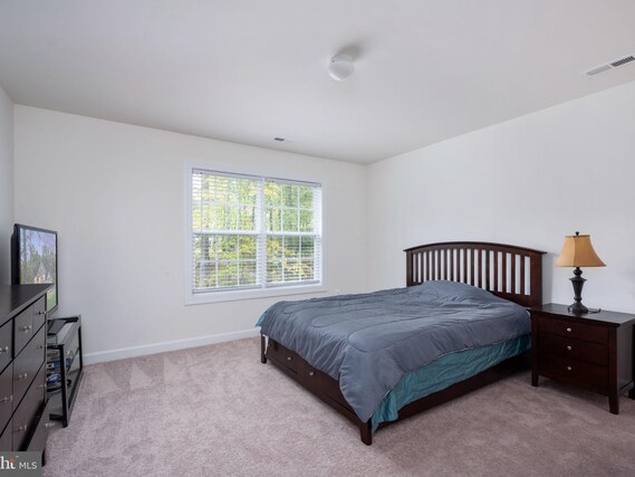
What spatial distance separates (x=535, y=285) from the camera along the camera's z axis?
10.7 feet

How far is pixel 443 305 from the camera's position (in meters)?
3.36

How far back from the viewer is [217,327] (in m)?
4.20

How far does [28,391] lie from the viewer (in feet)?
5.15

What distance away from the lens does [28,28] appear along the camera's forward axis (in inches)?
81.0

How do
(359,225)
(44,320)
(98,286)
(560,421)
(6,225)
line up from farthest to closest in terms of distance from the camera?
(359,225)
(98,286)
(6,225)
(560,421)
(44,320)

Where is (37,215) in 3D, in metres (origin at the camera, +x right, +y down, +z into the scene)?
(-2.64, -0.22, 3.27)

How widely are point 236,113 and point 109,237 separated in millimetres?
1833

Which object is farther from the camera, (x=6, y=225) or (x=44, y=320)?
(x=6, y=225)

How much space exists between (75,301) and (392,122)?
3.68 m

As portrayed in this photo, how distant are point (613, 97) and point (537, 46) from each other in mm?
1202

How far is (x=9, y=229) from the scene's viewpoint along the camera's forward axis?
2988 mm

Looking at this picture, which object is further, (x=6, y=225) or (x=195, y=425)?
(x=6, y=225)

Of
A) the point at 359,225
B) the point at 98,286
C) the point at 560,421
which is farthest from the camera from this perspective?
the point at 359,225

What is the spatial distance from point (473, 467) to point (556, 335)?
1.44 m

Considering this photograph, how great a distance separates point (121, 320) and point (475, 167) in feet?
13.9

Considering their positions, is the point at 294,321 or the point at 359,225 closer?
the point at 294,321

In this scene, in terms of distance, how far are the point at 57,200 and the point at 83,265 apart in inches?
26.3

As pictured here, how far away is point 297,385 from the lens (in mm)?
2920

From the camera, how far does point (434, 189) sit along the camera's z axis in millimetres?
4404

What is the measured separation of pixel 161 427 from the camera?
7.56 feet

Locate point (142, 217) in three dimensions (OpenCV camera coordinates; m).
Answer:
(-1.91, -0.23, 3.76)

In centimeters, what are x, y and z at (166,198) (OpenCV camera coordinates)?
(-170, -45, 390)
